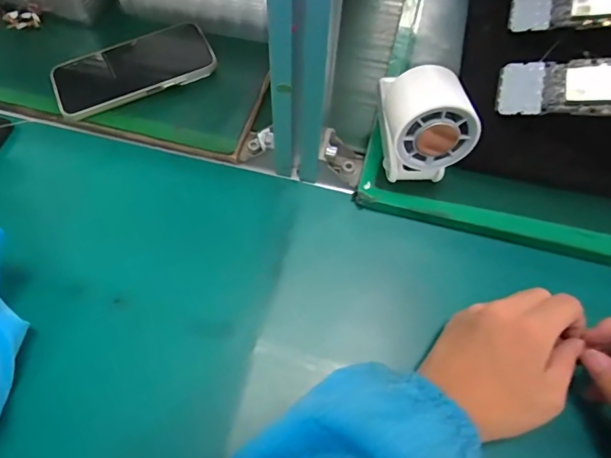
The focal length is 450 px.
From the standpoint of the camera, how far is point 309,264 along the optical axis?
1.349ft

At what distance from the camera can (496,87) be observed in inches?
17.62

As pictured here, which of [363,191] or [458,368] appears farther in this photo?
[363,191]

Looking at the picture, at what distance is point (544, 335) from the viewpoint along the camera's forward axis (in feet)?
0.963

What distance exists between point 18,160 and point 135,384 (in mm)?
247

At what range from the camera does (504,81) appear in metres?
0.447

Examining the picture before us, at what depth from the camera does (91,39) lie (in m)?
0.504

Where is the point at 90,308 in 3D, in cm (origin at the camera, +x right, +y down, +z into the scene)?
(-18.5, 6.9, 37.7)

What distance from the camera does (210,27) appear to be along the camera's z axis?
0.498m

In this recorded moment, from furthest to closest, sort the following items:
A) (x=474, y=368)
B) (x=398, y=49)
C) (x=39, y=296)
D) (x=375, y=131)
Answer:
1. (x=398, y=49)
2. (x=375, y=131)
3. (x=39, y=296)
4. (x=474, y=368)

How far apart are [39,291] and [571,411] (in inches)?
16.71

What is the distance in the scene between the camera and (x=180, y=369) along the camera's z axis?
374mm

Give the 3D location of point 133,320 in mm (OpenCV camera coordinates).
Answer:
(-149, 80, 383)

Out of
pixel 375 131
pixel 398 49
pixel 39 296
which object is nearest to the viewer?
pixel 39 296

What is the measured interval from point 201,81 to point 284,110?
0.559 ft

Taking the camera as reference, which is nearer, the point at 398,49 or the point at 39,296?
the point at 39,296

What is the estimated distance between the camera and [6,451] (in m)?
0.313

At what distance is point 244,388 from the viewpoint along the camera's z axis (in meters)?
0.375

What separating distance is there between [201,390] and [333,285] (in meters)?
0.143

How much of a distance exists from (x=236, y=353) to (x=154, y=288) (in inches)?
3.67

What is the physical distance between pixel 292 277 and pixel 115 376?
6.62 inches

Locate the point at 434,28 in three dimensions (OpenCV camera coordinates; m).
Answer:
(0.140, -0.220, 0.506)

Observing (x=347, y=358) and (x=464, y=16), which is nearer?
(x=347, y=358)
